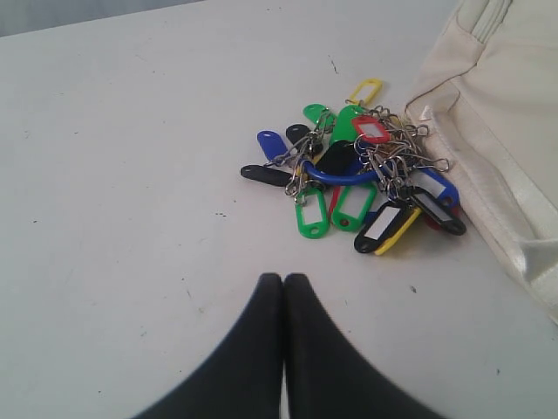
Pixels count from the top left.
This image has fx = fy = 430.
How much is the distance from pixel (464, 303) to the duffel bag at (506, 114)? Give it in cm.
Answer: Approximately 13.0 cm.
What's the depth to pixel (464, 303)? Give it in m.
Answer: 0.251 m from the camera.
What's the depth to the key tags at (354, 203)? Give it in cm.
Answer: Maybe 31.1 cm.
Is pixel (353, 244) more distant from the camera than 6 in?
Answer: yes
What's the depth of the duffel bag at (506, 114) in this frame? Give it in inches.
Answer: It's about 11.4 in away.
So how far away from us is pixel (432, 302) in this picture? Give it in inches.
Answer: It's roughly 10.0 in from the lens.
